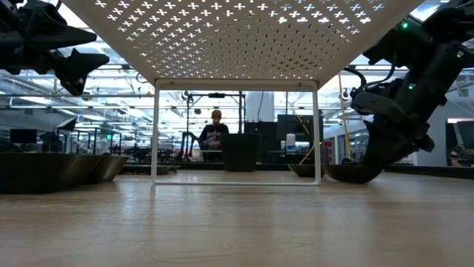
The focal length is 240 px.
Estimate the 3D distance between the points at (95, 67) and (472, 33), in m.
0.556
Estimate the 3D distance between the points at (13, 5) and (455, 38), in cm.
61.0
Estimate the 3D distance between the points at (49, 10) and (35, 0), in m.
0.019
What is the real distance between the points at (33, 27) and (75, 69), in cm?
7.7
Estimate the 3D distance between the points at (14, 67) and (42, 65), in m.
0.035
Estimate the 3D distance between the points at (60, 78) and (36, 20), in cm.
9.7
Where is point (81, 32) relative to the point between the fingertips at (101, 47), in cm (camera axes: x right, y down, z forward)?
-1.2, -1.2, -2.7
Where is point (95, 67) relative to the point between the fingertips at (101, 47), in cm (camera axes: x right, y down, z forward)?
-2.1, 2.3, 2.1
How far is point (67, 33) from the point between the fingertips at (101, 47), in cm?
4.4
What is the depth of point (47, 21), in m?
0.331
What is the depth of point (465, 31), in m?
0.332
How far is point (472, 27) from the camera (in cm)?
33.5
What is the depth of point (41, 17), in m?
0.329
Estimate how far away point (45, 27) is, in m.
0.334
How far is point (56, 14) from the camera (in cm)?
39.3
